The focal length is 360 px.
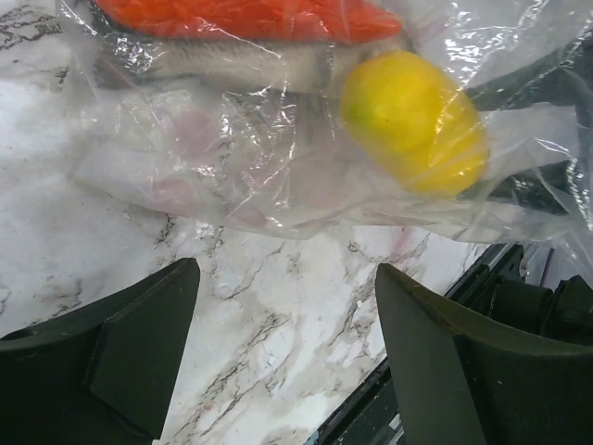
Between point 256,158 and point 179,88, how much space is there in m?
0.055

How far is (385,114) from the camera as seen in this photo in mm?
166

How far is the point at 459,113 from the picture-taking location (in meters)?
0.176

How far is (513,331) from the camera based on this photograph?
0.268ft

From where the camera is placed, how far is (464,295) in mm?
432

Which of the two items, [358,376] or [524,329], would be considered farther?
[524,329]

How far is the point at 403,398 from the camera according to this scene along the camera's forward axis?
0.109m

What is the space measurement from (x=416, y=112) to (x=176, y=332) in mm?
137

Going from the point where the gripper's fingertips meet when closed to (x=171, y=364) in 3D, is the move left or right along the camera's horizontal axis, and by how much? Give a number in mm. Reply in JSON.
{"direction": "left", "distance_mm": 36}

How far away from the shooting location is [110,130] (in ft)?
0.565

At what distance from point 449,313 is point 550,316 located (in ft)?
1.318

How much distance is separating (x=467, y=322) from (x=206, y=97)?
16.5cm

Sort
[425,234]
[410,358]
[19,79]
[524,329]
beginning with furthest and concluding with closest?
1. [524,329]
2. [425,234]
3. [19,79]
4. [410,358]

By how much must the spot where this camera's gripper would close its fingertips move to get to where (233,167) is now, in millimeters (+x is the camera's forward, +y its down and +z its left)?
(59, -53, 31)

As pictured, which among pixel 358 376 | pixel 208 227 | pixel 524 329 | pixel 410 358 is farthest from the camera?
pixel 524 329

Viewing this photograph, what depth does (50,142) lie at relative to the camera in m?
0.158

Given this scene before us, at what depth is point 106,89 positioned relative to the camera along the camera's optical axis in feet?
0.554

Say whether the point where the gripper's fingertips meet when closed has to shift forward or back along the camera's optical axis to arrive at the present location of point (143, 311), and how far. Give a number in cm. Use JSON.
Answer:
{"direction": "back", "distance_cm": 5.3}

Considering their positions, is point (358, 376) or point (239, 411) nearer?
point (239, 411)

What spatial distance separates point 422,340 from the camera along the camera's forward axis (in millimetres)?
93

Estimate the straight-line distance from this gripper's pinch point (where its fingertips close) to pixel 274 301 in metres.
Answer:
0.105

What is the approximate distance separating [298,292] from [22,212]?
169mm

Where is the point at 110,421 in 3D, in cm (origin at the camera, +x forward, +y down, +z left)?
(8.2, 4.4, 4.3)

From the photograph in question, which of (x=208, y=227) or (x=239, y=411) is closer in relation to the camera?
(x=208, y=227)

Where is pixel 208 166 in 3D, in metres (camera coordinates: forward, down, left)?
(0.202, -0.034, 0.051)

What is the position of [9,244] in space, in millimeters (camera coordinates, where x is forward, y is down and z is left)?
(153, 7, 123)

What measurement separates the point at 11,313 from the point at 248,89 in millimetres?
153
